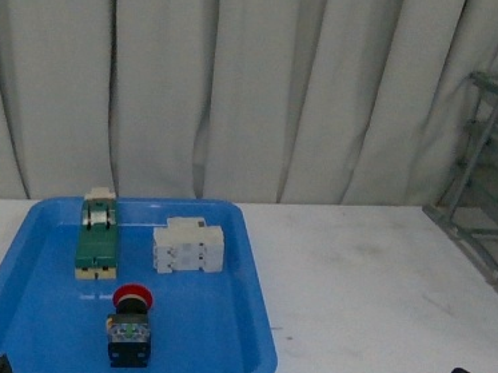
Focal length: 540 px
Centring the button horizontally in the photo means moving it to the right.
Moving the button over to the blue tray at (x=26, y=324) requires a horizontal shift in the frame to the left.
